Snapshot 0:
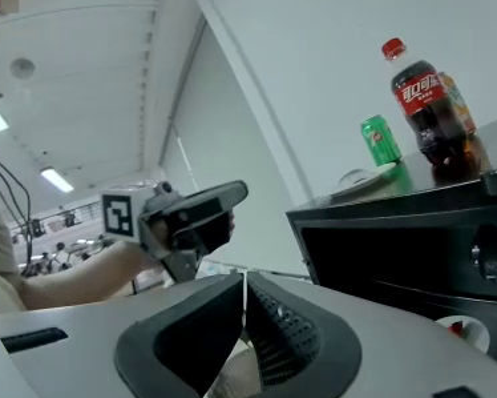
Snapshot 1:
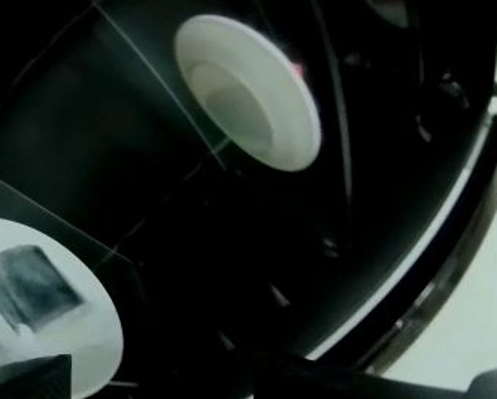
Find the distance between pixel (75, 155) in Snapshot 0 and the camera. ~2.66m
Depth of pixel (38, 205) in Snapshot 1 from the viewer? ~0.20m
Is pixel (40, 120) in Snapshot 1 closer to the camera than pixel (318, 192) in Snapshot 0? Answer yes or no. yes
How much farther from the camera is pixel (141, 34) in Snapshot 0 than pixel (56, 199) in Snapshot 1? 1.21m
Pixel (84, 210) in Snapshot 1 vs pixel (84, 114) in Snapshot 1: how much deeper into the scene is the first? ~0.05m
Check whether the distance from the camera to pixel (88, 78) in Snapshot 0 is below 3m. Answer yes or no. yes
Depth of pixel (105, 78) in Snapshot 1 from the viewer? ~0.20m
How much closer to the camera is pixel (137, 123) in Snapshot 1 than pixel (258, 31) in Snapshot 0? 0.47m
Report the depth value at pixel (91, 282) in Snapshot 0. ~0.22m
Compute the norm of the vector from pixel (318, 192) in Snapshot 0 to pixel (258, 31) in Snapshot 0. ~0.76m
